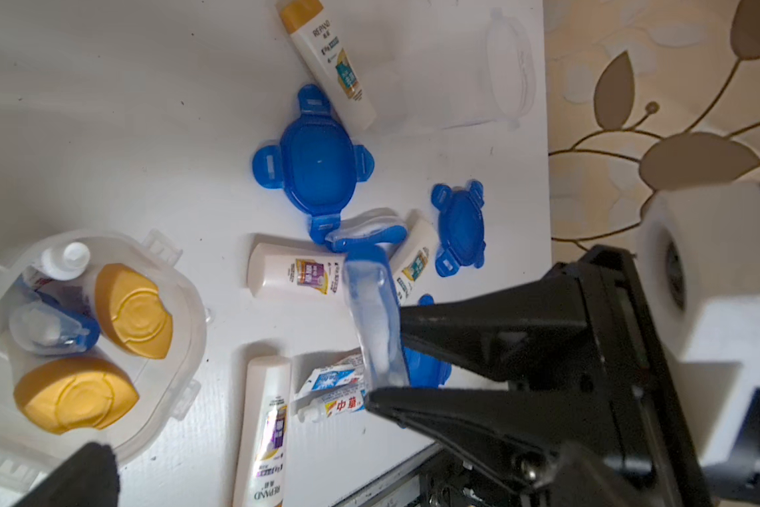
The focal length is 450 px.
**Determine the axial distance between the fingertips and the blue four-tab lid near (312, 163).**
Depth-wise, along the approach, the blue four-tab lid near (312, 163) lies in front of the fingers by 29.9 cm.

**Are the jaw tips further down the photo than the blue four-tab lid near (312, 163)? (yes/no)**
Yes.

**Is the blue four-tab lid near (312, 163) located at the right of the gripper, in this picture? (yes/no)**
no

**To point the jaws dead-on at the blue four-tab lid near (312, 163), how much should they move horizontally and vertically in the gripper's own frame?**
The in-plane displacement from the gripper axis to the blue four-tab lid near (312, 163) amounts to 1.9 cm left and 4.8 cm down.

